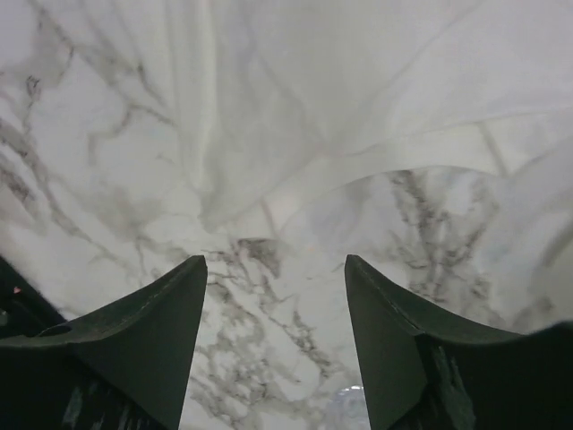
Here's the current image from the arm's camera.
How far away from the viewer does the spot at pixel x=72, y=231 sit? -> 10.5 inches
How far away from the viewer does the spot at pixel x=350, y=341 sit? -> 12.6 inches
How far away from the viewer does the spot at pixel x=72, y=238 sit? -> 10.6 inches
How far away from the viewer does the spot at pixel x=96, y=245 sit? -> 10.7 inches
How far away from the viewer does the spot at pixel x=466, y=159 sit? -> 8.5 inches
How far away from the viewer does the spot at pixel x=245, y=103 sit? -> 8.1 inches
